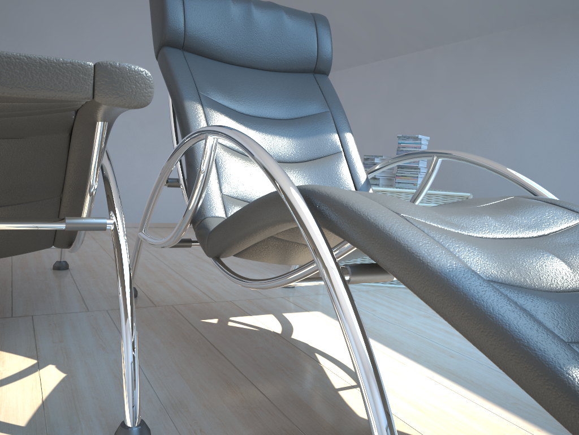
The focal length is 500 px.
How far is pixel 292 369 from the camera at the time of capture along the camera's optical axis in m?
1.45

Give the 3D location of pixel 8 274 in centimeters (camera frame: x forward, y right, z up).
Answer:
(232, -130, -27)

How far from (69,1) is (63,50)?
36 cm

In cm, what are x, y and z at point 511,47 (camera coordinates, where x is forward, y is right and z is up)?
(304, 135, 103)

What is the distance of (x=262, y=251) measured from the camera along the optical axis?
134 cm

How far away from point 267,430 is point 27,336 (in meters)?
0.91

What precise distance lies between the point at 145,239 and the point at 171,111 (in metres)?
0.46

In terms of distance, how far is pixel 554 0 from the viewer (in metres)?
2.68

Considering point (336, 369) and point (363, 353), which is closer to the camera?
point (363, 353)

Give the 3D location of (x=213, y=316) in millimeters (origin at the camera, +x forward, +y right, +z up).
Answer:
(1907, -289, -375)

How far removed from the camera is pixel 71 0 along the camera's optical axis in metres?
3.76

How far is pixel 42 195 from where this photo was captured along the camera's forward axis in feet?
4.26

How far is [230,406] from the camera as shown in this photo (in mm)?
1204

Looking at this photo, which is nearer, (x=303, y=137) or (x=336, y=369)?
(x=336, y=369)

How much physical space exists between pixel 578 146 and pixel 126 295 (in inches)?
99.7

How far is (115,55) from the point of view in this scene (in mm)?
3952

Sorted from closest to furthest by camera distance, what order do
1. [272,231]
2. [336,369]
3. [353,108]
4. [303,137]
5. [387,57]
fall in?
1. [272,231]
2. [336,369]
3. [303,137]
4. [387,57]
5. [353,108]

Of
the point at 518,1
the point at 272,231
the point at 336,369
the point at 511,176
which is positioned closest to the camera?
the point at 272,231

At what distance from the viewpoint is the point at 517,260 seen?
2.64 ft

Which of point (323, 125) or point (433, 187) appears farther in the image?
point (433, 187)

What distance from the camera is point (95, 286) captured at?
223 centimetres

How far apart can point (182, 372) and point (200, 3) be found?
1.30m

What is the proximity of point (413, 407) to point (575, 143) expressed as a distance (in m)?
2.07
